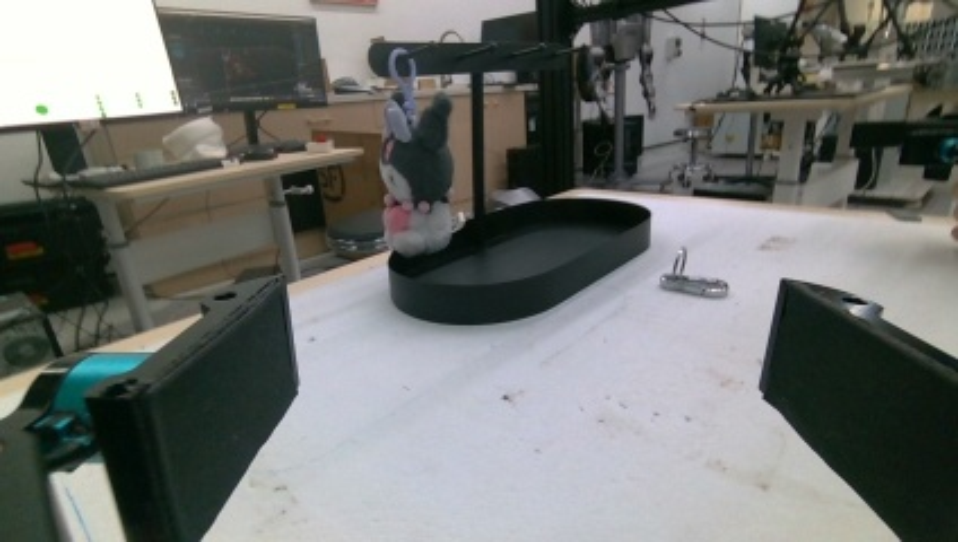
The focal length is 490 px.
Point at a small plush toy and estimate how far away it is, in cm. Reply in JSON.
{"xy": [414, 156], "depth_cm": 37.2}
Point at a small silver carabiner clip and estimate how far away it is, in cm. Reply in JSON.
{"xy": [703, 287], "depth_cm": 36.0}
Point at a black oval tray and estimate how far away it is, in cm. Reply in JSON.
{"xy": [527, 254], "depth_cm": 47.6}
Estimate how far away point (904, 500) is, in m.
0.066
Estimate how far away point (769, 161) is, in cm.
296.5
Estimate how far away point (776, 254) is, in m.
0.432
